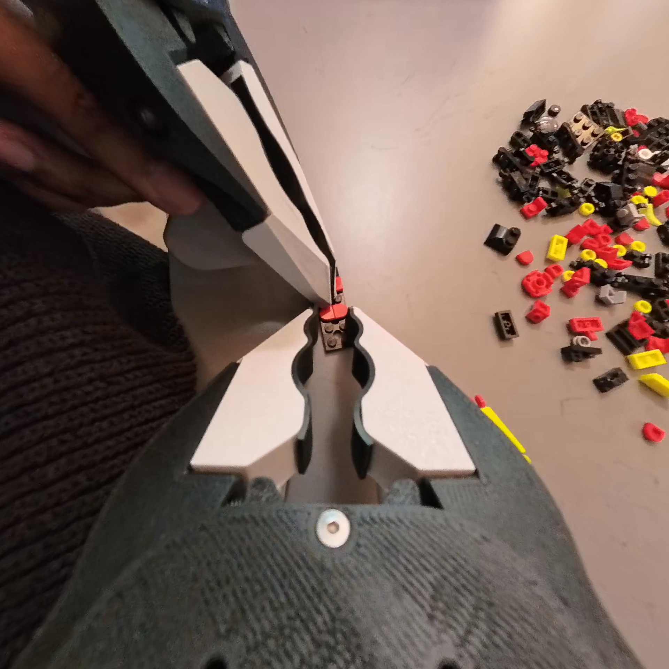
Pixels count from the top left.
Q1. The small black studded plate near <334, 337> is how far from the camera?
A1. 15.2 centimeters.

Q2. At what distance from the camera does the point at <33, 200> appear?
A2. 10.9 centimeters.

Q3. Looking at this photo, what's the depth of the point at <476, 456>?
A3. 6.6 centimeters.

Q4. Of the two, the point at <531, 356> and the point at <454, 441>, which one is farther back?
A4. The point at <531, 356>.

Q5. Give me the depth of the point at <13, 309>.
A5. 8.4 centimeters.

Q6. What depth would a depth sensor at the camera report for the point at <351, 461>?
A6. 13.9 centimeters.

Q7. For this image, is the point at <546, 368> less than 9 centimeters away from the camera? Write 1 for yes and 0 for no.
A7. 0

